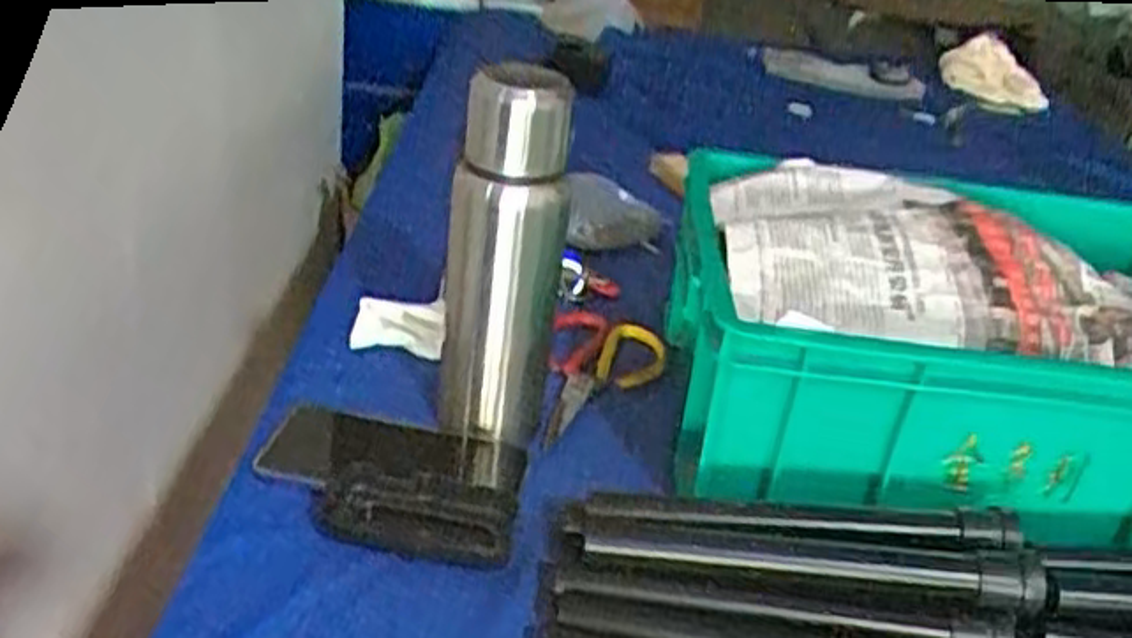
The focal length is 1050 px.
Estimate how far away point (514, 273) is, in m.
0.615
